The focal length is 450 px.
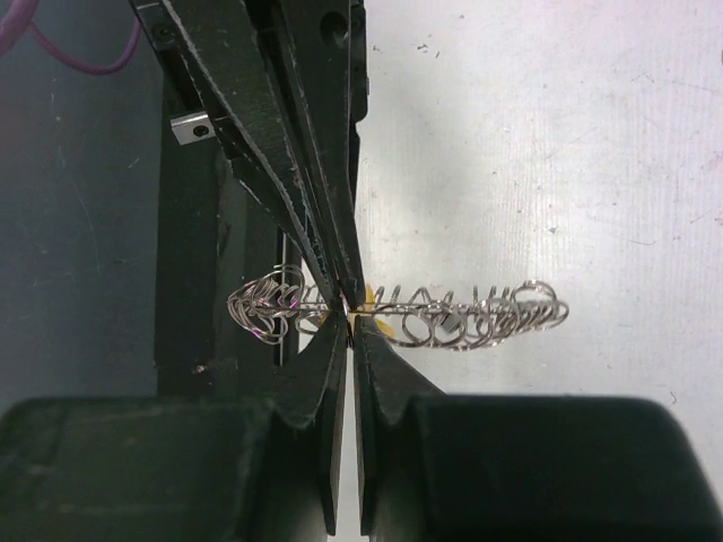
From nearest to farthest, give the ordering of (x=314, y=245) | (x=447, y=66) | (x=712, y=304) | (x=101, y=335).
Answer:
1. (x=314, y=245)
2. (x=712, y=304)
3. (x=447, y=66)
4. (x=101, y=335)

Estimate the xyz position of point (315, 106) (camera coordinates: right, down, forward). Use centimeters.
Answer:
(-1.2, -4.5, 12.3)

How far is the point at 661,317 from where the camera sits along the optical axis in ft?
1.152

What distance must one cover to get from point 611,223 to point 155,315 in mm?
436

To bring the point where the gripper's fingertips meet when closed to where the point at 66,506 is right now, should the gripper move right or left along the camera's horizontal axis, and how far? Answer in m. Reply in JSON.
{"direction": "left", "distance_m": 0.016}

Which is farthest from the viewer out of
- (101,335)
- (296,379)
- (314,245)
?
(101,335)

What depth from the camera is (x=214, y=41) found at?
0.367 ft

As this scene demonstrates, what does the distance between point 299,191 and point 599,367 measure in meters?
0.331

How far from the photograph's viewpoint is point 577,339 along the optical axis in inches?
14.36

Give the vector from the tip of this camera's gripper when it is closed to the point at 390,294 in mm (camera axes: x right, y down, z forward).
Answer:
(31, 3, 254)

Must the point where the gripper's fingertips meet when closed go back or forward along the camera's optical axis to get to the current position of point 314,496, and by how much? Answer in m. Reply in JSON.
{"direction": "back", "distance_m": 0.088}

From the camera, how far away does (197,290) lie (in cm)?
44.6

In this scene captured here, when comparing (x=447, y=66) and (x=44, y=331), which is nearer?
(x=447, y=66)

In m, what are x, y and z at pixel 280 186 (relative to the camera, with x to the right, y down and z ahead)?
(-0.023, -0.024, 0.129)

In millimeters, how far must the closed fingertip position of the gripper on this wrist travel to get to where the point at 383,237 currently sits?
261

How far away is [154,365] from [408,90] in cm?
36.9

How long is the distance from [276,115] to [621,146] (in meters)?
0.342

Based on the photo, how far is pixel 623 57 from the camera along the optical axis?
0.362 m

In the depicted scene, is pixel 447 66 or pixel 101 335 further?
pixel 101 335

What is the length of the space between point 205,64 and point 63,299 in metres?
0.478

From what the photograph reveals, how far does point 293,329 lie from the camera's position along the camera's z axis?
42.6 centimetres

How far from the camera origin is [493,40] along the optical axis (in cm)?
38.6

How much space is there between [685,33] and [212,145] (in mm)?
423

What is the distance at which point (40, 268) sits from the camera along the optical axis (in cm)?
49.5

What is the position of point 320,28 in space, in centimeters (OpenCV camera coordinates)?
(-1.0, -6.5, 11.8)

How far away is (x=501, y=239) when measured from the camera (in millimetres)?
381
